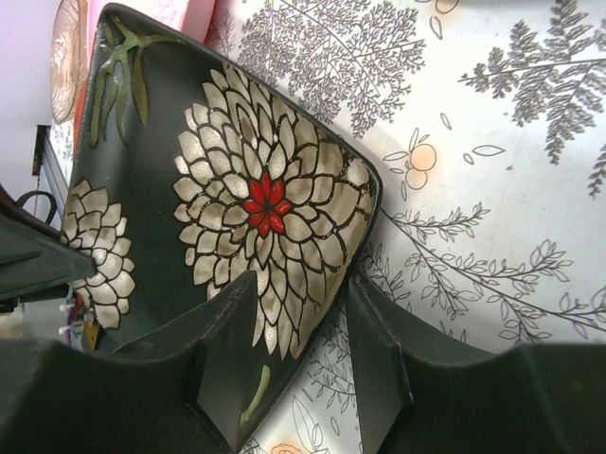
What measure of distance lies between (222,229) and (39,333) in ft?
2.155

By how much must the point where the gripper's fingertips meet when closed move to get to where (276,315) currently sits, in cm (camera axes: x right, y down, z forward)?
(-1.1, 2.0, 2.4)

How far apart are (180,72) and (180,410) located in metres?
0.173

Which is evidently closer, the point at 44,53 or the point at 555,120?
the point at 555,120

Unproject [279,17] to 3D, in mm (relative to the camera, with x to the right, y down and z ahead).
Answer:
(-12, -107, 186)

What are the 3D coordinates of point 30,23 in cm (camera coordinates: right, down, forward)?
(-37.7, -28.8, 51.0)

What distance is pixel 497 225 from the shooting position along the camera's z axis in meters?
0.114

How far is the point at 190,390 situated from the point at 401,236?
0.094 m

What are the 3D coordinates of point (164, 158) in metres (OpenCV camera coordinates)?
(-0.078, -0.041, 0.208)

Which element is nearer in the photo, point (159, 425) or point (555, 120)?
point (159, 425)

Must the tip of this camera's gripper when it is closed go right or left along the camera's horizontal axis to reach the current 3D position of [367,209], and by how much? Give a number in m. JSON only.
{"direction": "right", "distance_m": 0.026}

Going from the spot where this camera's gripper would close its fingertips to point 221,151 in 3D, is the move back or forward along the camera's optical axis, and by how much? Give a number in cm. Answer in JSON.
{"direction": "forward", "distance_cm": 3.7}

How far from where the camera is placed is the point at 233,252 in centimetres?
19.2

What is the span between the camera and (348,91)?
0.155m

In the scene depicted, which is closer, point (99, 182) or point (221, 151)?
point (221, 151)

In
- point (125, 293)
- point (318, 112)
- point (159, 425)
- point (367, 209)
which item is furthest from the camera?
point (125, 293)

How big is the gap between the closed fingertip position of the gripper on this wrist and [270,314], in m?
0.036

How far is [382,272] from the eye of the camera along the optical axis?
0.144 meters

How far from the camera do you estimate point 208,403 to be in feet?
0.257

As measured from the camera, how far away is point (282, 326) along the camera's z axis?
171mm

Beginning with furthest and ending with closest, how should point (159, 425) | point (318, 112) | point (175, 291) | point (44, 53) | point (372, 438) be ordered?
point (44, 53), point (175, 291), point (318, 112), point (372, 438), point (159, 425)

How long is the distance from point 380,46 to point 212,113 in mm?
86

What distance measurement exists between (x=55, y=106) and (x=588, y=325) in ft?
1.966

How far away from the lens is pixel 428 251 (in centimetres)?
13.0

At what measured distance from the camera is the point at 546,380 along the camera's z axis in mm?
32

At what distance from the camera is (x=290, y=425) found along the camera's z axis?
0.595 ft
